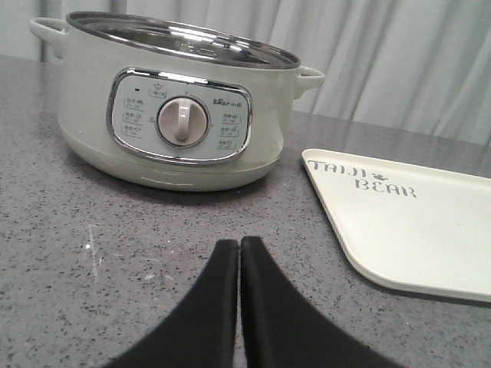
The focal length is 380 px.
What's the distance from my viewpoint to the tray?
around 399 millimeters
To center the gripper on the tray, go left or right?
right
